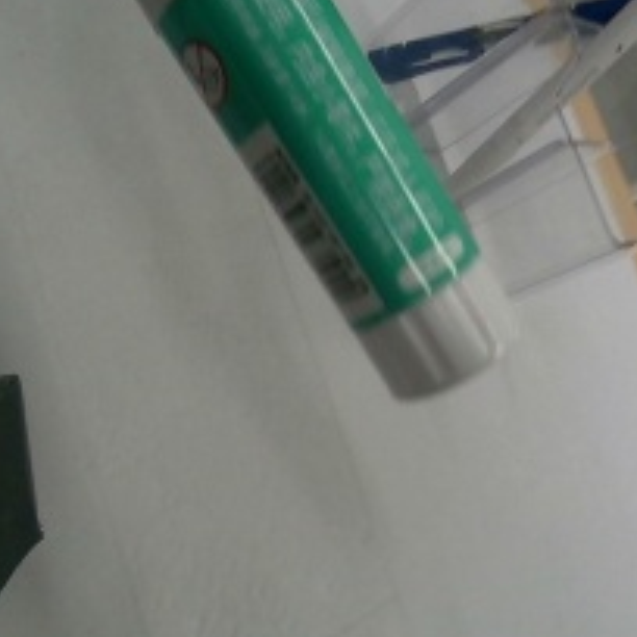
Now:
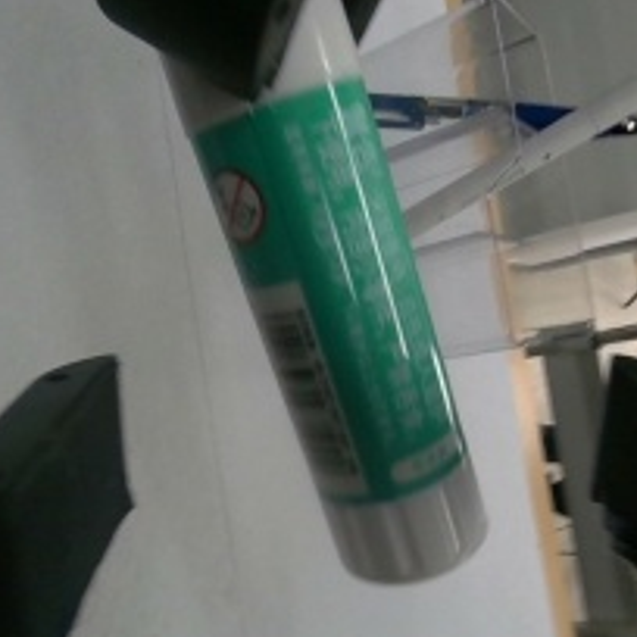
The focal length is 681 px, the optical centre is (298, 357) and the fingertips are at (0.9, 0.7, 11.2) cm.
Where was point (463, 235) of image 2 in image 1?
[541, 148]
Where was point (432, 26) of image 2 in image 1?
out of view
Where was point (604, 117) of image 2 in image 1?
out of view
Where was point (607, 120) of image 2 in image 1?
out of view
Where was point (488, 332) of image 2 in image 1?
[591, 242]
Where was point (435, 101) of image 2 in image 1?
[490, 26]
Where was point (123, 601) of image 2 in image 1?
[263, 550]
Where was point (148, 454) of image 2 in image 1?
[265, 414]
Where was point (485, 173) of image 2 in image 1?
[555, 84]
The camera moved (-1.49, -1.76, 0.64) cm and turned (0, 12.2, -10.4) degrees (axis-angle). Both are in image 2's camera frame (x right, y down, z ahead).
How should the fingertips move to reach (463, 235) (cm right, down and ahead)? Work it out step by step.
Match in image 1: (541, 148)
Lens distortion: small
With the camera's turn undone = (541, 148) rotated by (0, -12.2, 10.4) degrees = (419, 192)
Parallax in x = 419 - 463 = -44 px
Pixels from centre = 419 - 298 = 121 px
Depth = (focal length · move right - pixels from centre · move ahead) / parallax = (681 · (-1.49) - 121 · 0.64) / (-44) = (-1014.69 - 77.44) / (-44) = -1092.13 / (-44) = 24.8 cm
Right of the camera = (x - centre x) · depth / focal length = (463 - 298) · 24.8 / 681 = 6.0 cm
Down from the camera = (y - centre y) · depth / focal length = (235 - 357) · 24.8 / 681 = -4.4 cm
Offset = (right, down, depth) - fingertips = (6.0, -4.4, 24.8) - (0.9, 0.7, 11.2) = (5.1, -5.1, 13.6) cm
If I closed now, would that point be between the fingertips? no
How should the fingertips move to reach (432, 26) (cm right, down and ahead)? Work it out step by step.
Match in image 1: out of view, so can't triangulate
Estimated depth ≈ 25.4 cm
Right of the camera ≈ 5.0 cm
Down from the camera ≈ -12.5 cm
Offset = (right, down, depth) - fingertips = (5.0, -12.5, 25.4) - (0.9, 0.7, 11.2) = (4.1, -13.2, 14.2) cm
If I closed now, would that point be between the fingertips? no
